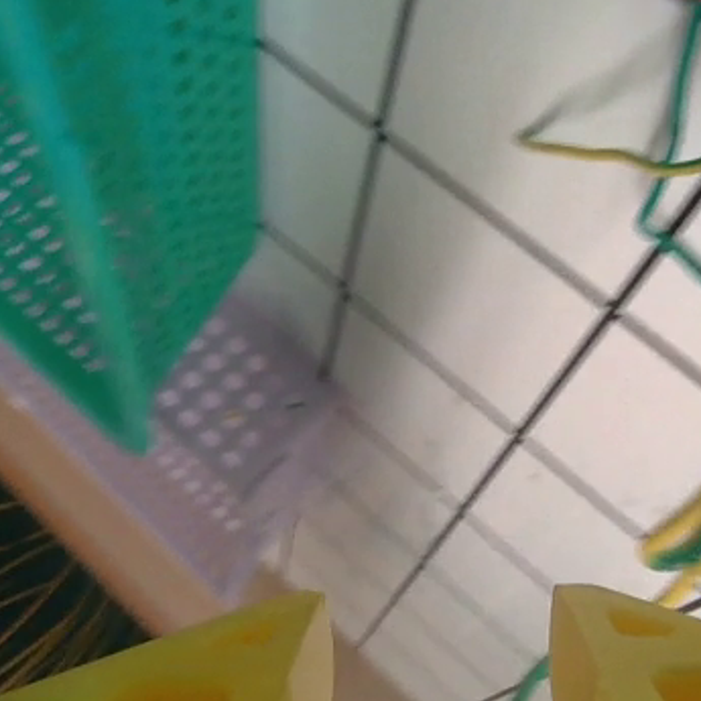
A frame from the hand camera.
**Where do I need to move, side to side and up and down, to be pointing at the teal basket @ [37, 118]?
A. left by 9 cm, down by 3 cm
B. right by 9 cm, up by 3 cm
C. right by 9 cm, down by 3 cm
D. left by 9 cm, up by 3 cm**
D

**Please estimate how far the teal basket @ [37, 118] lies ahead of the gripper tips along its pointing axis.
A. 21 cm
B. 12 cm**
B

